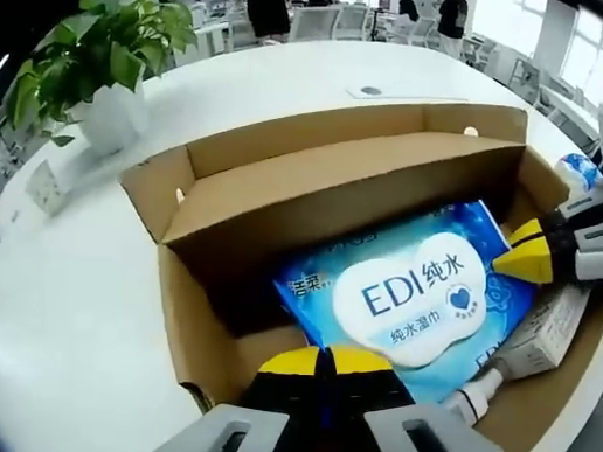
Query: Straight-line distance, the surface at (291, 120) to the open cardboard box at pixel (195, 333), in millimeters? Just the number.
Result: 216
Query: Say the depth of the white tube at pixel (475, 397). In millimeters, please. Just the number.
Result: 90
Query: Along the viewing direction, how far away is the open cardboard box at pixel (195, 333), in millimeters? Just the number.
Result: 93
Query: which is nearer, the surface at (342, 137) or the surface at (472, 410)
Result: surface at (472, 410)
